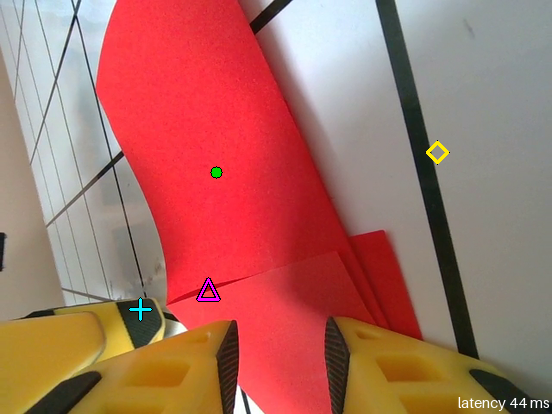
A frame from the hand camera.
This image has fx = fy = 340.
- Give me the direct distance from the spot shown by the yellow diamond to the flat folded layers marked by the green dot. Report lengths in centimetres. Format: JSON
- {"estimate_cm": 7.1}
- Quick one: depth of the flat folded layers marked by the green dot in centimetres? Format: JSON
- {"estimate_cm": 11.5}
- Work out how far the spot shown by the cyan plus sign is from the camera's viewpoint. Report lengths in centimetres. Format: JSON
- {"estimate_cm": 17.2}
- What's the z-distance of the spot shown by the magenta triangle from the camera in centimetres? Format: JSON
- {"estimate_cm": 13.3}
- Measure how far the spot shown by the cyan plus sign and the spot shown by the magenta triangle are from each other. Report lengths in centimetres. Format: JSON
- {"estimate_cm": 6.1}
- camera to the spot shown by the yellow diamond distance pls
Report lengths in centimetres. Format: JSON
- {"estimate_cm": 6.7}
